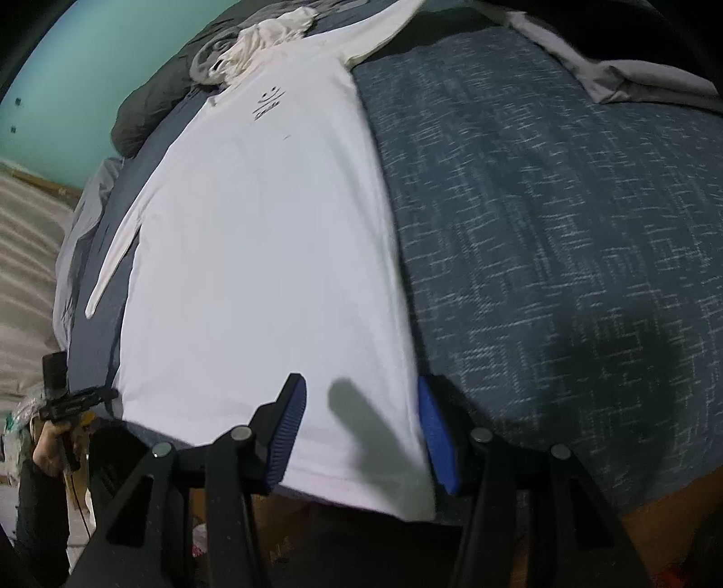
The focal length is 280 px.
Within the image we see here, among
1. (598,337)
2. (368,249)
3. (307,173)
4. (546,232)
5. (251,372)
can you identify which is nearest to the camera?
(598,337)

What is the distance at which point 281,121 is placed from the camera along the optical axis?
0.267 metres

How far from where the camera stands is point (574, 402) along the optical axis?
0.090 metres

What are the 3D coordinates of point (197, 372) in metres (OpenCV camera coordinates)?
(-0.153, 0.056, 0.221)

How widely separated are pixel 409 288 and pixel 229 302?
6.20 inches

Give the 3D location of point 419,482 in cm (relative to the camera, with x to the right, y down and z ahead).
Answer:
(2.7, 8.1, 11.4)

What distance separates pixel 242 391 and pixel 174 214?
338mm

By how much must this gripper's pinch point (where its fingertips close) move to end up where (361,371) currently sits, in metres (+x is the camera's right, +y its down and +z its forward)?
(-0.001, -0.006, 0.013)

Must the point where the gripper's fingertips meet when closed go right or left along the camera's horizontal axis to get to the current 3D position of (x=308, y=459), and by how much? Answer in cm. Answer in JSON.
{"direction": "left", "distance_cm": 3.3}

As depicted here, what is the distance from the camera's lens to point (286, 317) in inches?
7.09

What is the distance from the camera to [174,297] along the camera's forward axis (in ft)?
0.926

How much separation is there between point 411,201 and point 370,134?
8.5 centimetres

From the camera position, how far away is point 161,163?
476mm

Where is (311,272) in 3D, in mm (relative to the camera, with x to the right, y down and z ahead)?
(-33, -25, 177)

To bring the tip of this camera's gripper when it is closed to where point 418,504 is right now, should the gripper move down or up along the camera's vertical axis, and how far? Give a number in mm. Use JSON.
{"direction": "down", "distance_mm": 57}

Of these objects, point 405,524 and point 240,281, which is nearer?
point 405,524

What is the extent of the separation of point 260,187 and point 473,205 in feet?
0.679

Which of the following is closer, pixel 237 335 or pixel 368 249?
pixel 368 249

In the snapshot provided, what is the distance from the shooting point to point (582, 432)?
8.4 cm

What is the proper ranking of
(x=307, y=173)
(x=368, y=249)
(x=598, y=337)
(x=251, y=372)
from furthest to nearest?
(x=307, y=173) > (x=251, y=372) > (x=368, y=249) > (x=598, y=337)

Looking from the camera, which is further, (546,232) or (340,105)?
(340,105)

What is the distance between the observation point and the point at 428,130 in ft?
0.538

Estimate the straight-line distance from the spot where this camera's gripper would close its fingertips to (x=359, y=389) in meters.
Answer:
0.012

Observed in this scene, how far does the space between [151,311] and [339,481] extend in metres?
0.347

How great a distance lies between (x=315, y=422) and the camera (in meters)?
0.149

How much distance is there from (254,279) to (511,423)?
199 mm

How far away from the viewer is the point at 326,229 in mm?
180
